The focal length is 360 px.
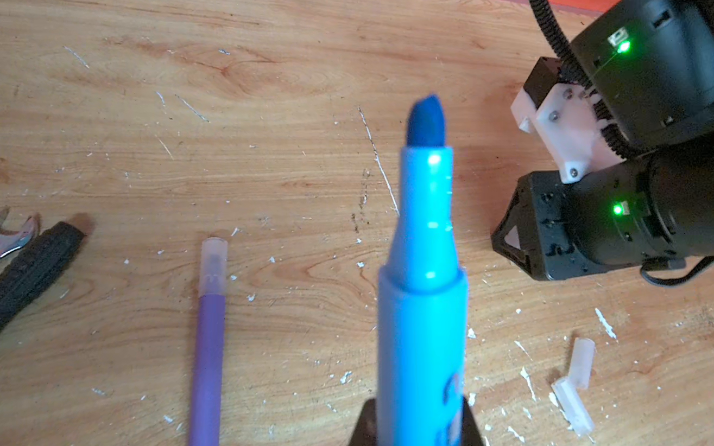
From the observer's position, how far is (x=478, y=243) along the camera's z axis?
12.43 inches

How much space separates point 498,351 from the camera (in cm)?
28.1

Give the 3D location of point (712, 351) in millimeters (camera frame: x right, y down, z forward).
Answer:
(353, 121, 320)

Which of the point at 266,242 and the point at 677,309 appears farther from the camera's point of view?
the point at 677,309

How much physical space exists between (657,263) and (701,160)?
2.46 inches

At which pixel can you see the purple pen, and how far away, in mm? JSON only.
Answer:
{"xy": [207, 370], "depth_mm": 233}

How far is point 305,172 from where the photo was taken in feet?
1.017

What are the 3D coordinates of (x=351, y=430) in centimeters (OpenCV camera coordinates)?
(-0.2, 12.4, 24.2)

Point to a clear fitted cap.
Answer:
[214, 263]

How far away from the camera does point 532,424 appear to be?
264 mm

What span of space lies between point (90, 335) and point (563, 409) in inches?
12.84

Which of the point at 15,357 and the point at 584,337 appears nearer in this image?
the point at 15,357

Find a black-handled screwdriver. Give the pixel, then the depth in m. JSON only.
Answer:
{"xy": [12, 291], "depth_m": 0.229}

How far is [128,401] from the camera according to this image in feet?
0.755

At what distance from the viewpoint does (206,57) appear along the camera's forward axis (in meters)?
0.335

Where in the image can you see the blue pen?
(422, 325)

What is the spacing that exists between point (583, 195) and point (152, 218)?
28.5 cm

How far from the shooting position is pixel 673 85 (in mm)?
128

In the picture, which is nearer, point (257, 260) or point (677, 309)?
point (257, 260)

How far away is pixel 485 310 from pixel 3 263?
31.7cm

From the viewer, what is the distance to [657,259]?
0.182 m
